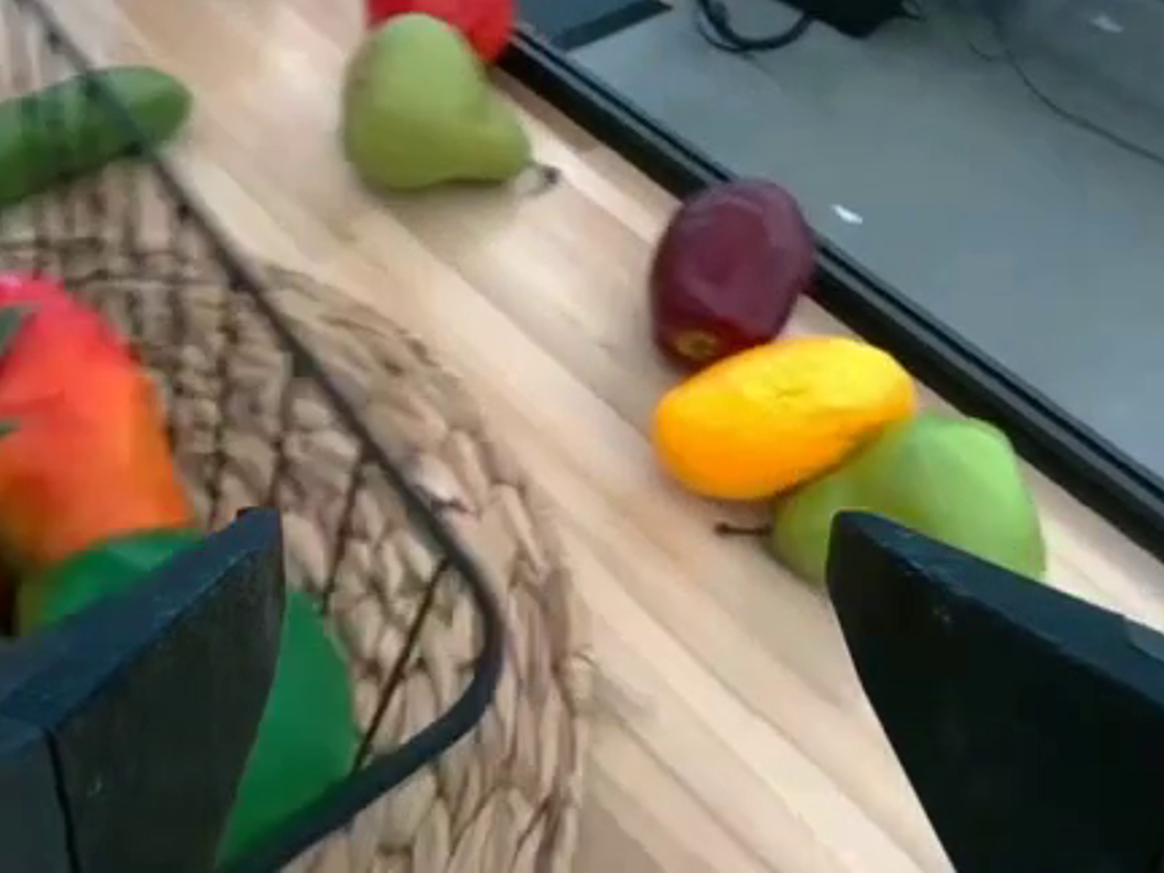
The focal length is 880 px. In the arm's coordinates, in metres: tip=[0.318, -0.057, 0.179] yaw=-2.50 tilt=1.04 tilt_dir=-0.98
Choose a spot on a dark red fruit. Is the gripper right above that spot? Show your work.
Dark red fruit: pixel (731, 262)
Where the gripper would land: (465, 860)
Error right in the image ≈ 0.098 m
Error up in the image ≈ 0.210 m
Image right, in the arm's axes = (cos(yaw), sin(yaw)) = (cos(-2.50), sin(-2.50)) = (-0.801, -0.598)
Image up, in the arm's axes = (-sin(yaw), cos(yaw)) = (0.598, -0.801)
Move = error right × image right + error up × image up = 0.098 × (-0.801, -0.598) + 0.210 × (0.598, -0.801) = (0.047, -0.227) m
Goal = tip + move = (0.318, -0.057) + (0.047, -0.227) = (0.365, -0.284) m
Distance to move = √(0.047² + (-0.227)²) = 0.232 m
Lined up (within 0.02 m)? 0.232 ≥ 0.02, so no
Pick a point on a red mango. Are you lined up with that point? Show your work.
Red mango: pixel (74, 483)
Where the gripper would land: (465, 860)
Error right in the image ≈ -0.110 m
Error up in the image ≈ 0.070 m
Image right, in the arm's axes = (cos(yaw), sin(yaw)) = (cos(-2.50), sin(-2.50)) = (-0.801, -0.598)
Image up, in the arm's axes = (-sin(yaw), cos(yaw)) = (0.598, -0.801)
Move = error right × image right + error up × image up = -0.110 × (-0.801, -0.598) + 0.070 × (0.598, -0.801) = (0.130, 0.010) m
Goal = tip + move = (0.318, -0.057) + (0.130, 0.010) = (0.448, -0.047) m
Distance to move = √(0.130² + 0.010²) = 0.130 m
Lined up (within 0.02 m)? 0.130 ≥ 0.02, so no
